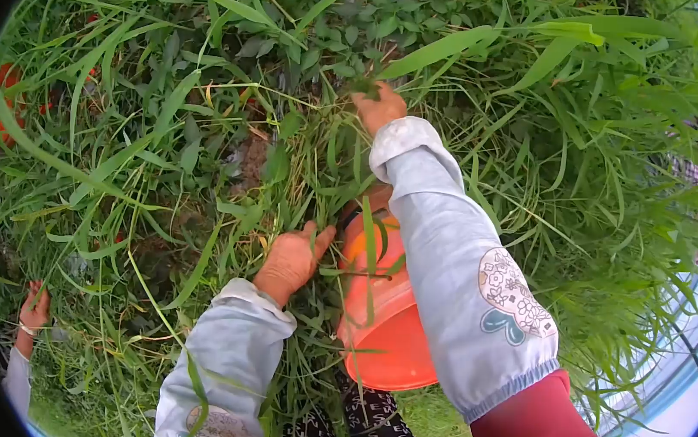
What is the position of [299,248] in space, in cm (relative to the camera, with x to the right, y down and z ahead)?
(-7.6, 4.6, 39.7)

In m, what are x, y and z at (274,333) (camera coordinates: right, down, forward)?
(-0.093, 0.142, 0.297)

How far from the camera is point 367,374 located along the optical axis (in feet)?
1.368

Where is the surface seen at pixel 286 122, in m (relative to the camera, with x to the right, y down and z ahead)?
(-0.070, -0.106, 0.273)

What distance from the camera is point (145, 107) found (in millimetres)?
252

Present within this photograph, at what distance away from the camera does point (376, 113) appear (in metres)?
0.322

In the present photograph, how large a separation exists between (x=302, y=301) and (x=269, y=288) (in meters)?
0.110

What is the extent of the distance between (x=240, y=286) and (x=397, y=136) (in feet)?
0.861

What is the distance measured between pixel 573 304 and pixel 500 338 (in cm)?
32.6

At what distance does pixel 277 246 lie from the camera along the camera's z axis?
1.300ft

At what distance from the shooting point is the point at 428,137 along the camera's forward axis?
268 mm

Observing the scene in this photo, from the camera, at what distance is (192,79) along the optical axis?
0.173m

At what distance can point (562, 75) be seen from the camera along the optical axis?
172 mm

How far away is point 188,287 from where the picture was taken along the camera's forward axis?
23.3cm

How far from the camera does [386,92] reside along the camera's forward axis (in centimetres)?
33.8
